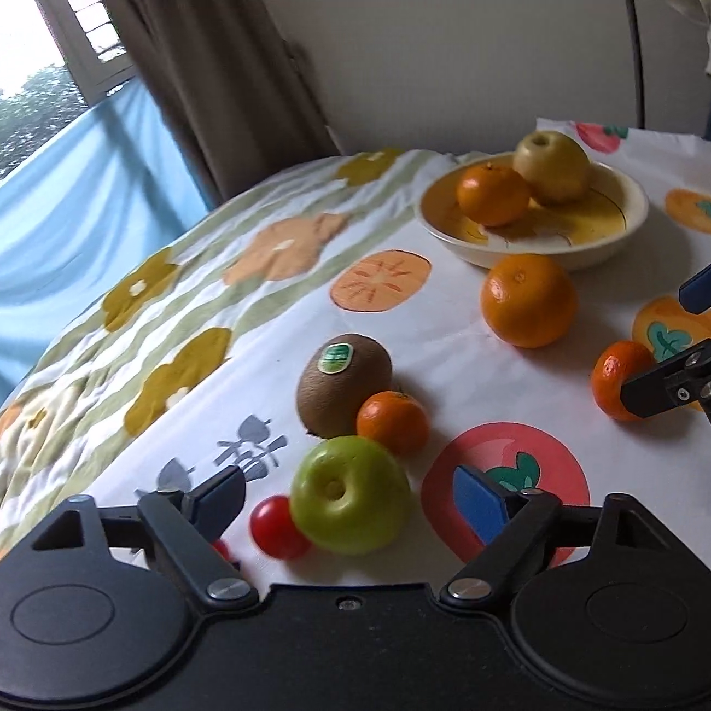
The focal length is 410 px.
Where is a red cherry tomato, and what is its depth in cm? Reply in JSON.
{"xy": [275, 534], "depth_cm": 18.0}
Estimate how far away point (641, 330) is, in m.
0.20
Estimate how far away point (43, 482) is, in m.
0.63
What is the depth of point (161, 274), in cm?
98.3
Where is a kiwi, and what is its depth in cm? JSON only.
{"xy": [349, 368], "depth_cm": 21.7}
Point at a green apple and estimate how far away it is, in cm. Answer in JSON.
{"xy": [349, 492], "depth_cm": 15.7}
